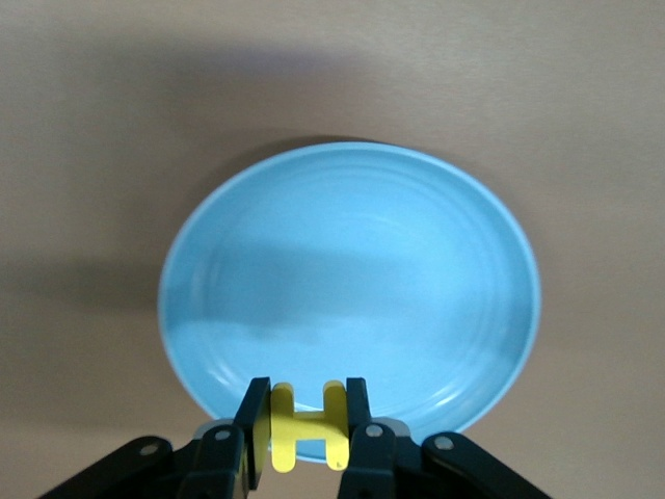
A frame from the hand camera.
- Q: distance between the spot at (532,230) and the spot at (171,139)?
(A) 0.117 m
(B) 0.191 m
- (B) 0.191 m
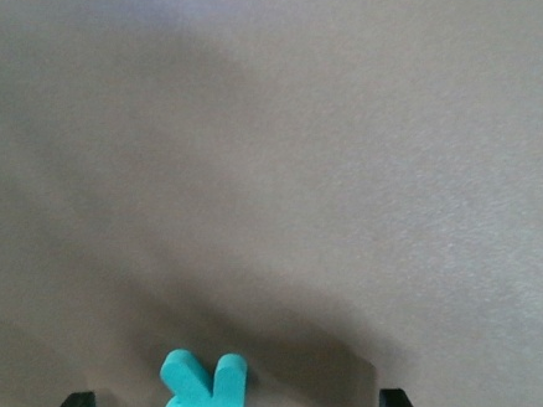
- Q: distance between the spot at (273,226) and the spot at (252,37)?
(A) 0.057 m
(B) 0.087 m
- (A) 0.057 m
